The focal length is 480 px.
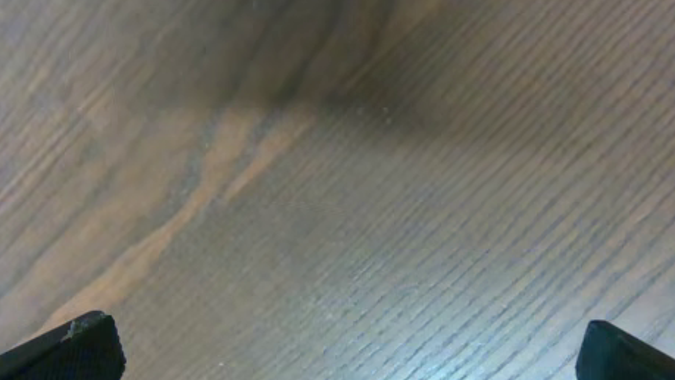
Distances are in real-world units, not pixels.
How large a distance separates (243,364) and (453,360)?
97mm

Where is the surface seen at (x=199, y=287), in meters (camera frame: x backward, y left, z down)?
(-0.231, 0.066, 0.047)

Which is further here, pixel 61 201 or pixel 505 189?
pixel 61 201

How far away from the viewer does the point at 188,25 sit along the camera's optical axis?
23.0cm

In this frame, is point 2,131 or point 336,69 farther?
point 2,131

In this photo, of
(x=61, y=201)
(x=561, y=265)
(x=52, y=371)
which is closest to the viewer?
(x=52, y=371)

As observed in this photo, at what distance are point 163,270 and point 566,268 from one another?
18.4 centimetres

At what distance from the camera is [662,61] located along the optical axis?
0.621 feet

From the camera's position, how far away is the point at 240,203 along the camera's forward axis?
0.741ft

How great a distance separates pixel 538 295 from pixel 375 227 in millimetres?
74

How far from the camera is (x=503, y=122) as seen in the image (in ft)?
0.663

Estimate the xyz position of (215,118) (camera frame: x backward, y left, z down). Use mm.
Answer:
(-228, 58, -34)

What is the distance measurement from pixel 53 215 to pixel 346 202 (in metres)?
0.154

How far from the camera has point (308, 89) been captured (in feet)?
0.718

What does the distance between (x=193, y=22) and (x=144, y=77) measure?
36 mm

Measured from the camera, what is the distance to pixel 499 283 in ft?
0.666

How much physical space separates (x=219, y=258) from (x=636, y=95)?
19.5 cm

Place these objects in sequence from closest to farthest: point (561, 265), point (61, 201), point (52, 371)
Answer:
1. point (52, 371)
2. point (561, 265)
3. point (61, 201)

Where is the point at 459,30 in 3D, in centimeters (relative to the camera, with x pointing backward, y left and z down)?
(-20.5, -5.3, -6.9)

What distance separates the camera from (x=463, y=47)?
8.07 inches

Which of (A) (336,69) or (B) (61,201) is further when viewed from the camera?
(B) (61,201)

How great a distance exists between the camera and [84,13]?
0.794 ft

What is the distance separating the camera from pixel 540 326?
200 mm
